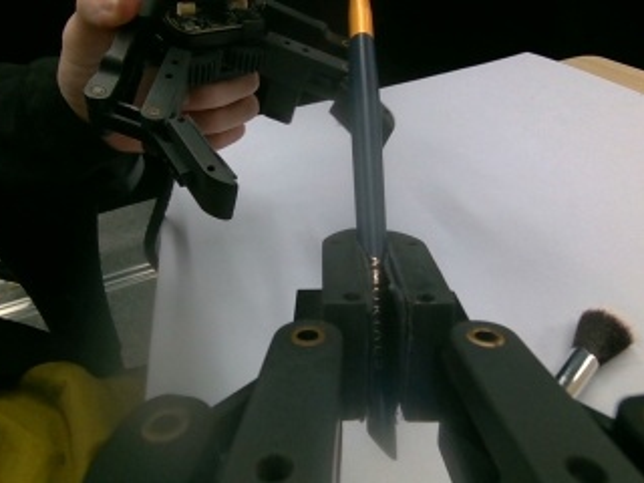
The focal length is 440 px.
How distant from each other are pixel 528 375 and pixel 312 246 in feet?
0.901

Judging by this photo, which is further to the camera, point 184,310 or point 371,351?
point 184,310

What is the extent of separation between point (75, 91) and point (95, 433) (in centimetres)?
21.7

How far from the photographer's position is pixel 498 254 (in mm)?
295

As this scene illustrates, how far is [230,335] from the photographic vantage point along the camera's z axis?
27.7 cm

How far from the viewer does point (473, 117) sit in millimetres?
461

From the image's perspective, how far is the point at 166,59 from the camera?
19.2 centimetres

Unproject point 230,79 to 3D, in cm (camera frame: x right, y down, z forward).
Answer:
(-4.8, -8.6, 23.1)

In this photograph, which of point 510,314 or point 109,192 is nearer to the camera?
point 510,314

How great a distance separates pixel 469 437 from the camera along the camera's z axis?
6.5 centimetres

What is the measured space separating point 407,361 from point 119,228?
176.7cm

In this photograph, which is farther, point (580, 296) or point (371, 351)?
point (580, 296)

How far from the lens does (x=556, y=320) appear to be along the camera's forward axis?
24.6 cm

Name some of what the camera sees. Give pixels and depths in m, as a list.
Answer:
- thin dark brush [367,151]: 0.106 m

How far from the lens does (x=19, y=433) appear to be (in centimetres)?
29.6

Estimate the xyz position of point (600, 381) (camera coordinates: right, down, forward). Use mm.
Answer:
(139, 70, 214)

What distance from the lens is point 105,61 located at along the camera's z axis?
18.3cm
